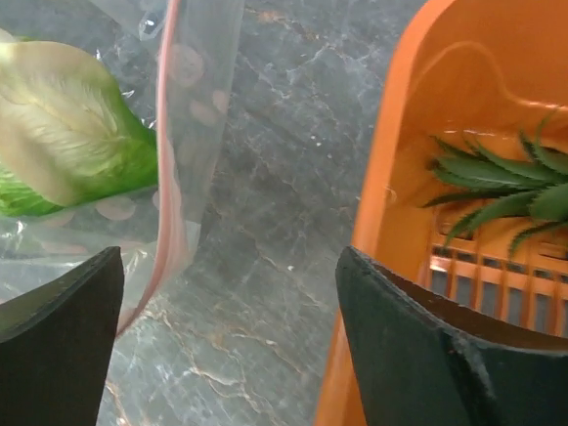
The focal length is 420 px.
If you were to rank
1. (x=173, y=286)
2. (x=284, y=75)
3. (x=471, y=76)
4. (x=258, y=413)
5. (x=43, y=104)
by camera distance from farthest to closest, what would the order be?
(x=284, y=75), (x=173, y=286), (x=258, y=413), (x=471, y=76), (x=43, y=104)

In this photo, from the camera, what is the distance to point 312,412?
11.81 inches

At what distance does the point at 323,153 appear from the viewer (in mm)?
347

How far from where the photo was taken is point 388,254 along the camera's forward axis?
30.1 cm

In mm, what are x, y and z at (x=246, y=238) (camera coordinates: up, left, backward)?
(-20, 30, -332)

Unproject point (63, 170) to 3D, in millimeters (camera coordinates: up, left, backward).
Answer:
(25, 130, -234)

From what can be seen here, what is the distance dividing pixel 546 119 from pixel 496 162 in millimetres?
48

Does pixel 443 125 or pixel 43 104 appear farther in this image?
pixel 443 125

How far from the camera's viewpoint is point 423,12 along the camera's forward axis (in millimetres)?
183

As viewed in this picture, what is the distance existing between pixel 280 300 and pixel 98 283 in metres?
0.216

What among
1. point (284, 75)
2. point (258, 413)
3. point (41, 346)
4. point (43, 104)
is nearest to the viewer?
point (41, 346)

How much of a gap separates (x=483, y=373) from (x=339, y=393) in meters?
0.090

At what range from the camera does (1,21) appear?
39.5cm

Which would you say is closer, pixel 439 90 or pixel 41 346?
pixel 41 346

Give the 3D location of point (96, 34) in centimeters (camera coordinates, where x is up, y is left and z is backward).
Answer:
(17.3, 18.1, -38.6)

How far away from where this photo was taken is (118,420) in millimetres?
300

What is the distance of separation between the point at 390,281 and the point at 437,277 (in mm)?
206

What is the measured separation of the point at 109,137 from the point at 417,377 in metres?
0.216

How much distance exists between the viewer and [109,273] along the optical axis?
12.5 centimetres

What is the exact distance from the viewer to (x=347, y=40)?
14.69 inches

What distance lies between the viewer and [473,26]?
0.215 meters

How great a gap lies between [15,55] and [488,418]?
24.1cm
